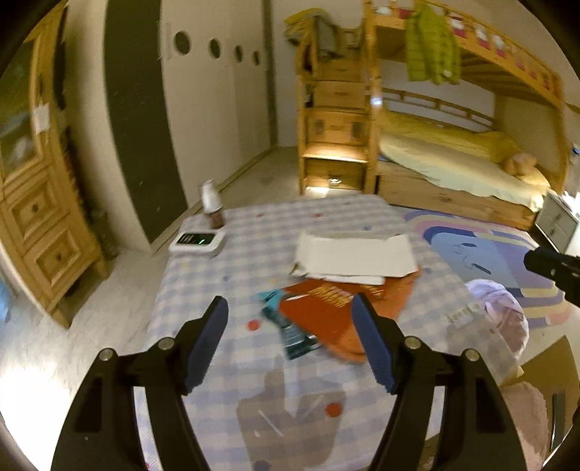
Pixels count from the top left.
- depth separation the spot at (183, 95) to the spot at (372, 179): 311 mm
- the spot at (234, 378) or the spot at (367, 420) in front: the spot at (367, 420)
- the spot at (314, 165)/the spot at (276, 83) closer to camera: the spot at (314, 165)
- measured depth of the spot at (370, 78): 934 mm
- the spot at (183, 95) / the spot at (276, 83) distance: 1693 mm
- est. distance the spot at (367, 420) to the spot at (234, 378): 133 mm
